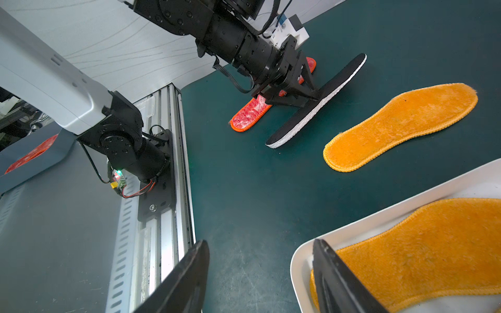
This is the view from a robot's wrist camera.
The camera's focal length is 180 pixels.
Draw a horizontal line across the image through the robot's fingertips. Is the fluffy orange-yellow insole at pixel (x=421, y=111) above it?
yes

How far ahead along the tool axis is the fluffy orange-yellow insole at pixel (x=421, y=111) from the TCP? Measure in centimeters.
21.7 cm

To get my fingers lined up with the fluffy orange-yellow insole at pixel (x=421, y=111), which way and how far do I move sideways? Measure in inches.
10.2 in right

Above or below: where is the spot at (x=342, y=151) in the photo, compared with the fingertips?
above

